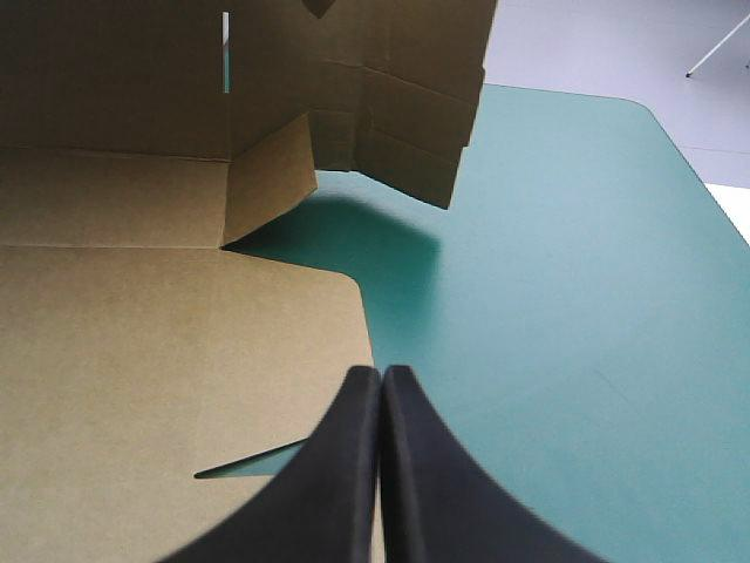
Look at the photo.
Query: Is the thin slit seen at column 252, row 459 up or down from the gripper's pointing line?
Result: Move the gripper down.
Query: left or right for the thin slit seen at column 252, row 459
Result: The thin slit seen at column 252, row 459? left.
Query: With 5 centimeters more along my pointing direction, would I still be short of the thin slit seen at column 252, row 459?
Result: yes
